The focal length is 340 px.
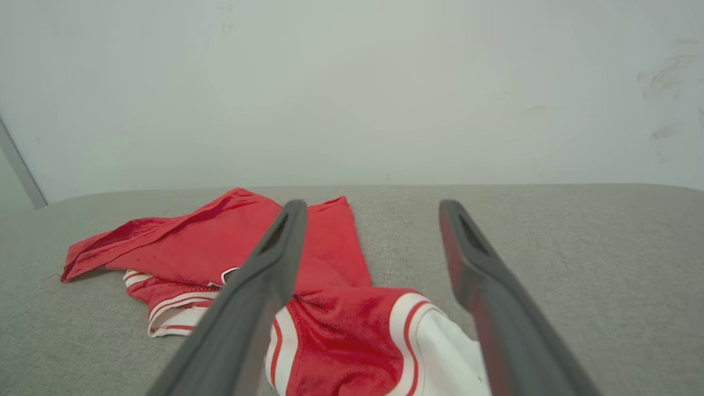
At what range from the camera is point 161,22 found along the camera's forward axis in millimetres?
641

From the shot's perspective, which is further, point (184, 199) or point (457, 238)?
point (184, 199)

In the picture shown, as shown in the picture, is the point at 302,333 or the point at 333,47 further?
the point at 333,47

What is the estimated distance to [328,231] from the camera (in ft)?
1.225

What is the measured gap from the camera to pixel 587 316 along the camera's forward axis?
0.785ft

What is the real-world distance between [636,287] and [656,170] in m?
0.444

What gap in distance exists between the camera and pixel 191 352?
63 mm

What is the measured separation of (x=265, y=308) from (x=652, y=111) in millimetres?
700

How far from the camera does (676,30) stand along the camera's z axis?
0.454 m

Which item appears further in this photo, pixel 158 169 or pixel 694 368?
pixel 158 169

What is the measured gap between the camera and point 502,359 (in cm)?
6.3

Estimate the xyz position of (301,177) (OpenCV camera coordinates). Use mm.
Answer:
(-107, -46, 722)

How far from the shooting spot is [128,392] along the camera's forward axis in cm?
24.0

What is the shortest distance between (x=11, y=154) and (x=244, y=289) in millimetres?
1196

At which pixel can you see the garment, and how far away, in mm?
(344, 330), 220 mm

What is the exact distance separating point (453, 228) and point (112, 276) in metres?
0.396

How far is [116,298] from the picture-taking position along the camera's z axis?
327mm

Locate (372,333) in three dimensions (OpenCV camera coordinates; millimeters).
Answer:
(13, 86, 211)
